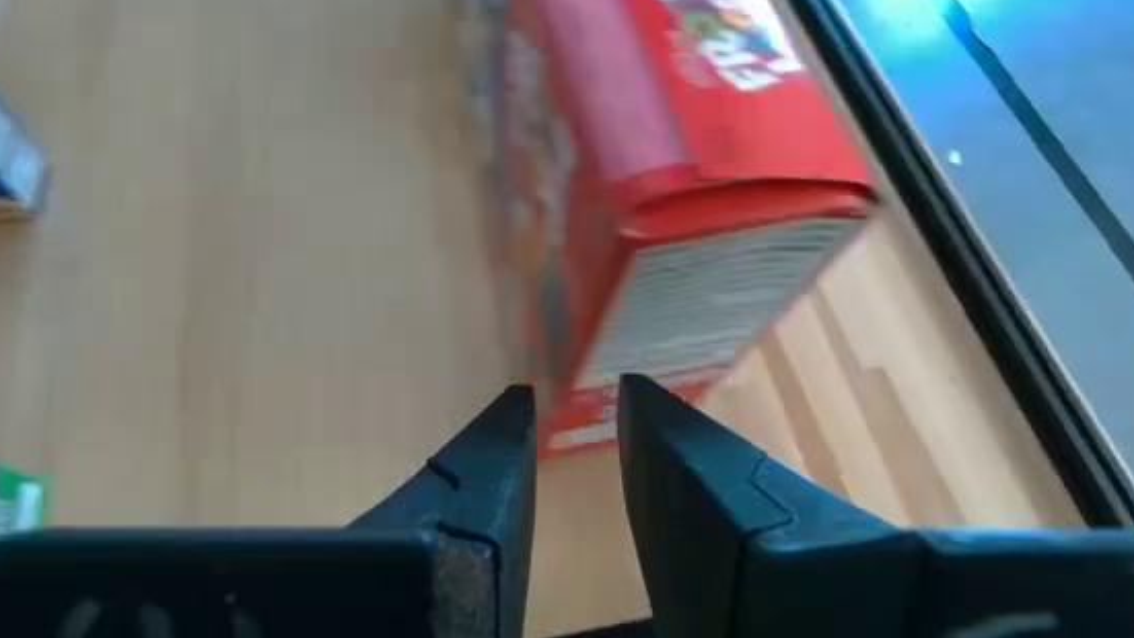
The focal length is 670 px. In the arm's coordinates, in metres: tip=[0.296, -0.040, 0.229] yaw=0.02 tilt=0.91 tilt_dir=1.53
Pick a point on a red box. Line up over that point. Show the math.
Red box: at (671, 161)
Where the gripper would land: (501, 590)
Error right in the image ≈ 0.009 m
Error up in the image ≈ 0.024 m
Image right, in the arm's axes = (cos(yaw), sin(yaw)) = (cos(0.02), sin(0.02)) = (1.000, 0.020)
Image up, in the arm's axes = (-sin(yaw), cos(yaw)) = (-0.020, 1.000)
Move = error right · image right + error up · image up = 0.009 · (1.000, 0.020) + 0.024 · (-0.020, 1.000) = (0.009, 0.024) m
New position = tip + move = (0.296, -0.040) + (0.009, 0.024) = (0.305, -0.016) m
Distance to move = √(0.009² + 0.024²) = 0.026 m
Lined up to begin with (within 0.02 m)? 0.026 ≥ 0.02, so no
